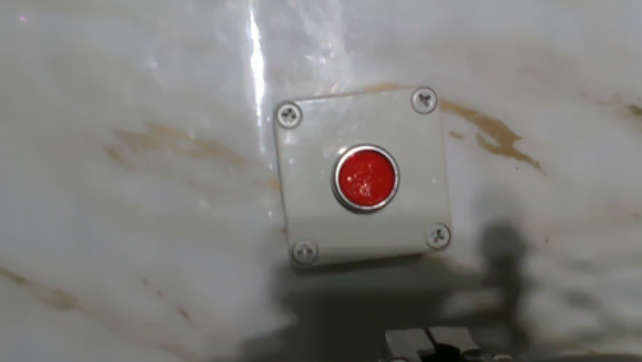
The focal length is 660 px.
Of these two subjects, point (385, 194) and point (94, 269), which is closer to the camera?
point (385, 194)

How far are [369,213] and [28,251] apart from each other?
20.4 cm

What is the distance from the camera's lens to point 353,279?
382 mm

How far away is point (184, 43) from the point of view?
371 millimetres

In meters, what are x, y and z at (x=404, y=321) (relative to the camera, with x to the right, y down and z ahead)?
(0.049, 0.082, 0.384)

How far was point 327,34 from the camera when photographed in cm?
37.5

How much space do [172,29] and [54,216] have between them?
12.4cm

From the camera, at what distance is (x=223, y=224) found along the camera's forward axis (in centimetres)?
37.6

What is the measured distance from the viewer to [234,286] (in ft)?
1.241

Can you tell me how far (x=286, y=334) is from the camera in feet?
1.249

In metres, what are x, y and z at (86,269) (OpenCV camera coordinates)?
(-0.133, 0.050, 0.374)

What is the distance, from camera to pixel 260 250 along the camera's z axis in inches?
14.88

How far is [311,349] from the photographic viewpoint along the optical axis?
38.2 centimetres

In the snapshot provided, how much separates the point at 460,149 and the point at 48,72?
0.235 metres

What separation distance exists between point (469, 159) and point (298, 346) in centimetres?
14.6

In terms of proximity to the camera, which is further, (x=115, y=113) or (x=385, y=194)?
(x=115, y=113)

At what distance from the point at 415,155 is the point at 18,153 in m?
0.224

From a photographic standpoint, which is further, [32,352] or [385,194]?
[32,352]

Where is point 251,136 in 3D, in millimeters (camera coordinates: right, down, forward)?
(-39, -25, 375)

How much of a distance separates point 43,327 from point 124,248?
6.5 centimetres

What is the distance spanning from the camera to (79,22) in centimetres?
36.8
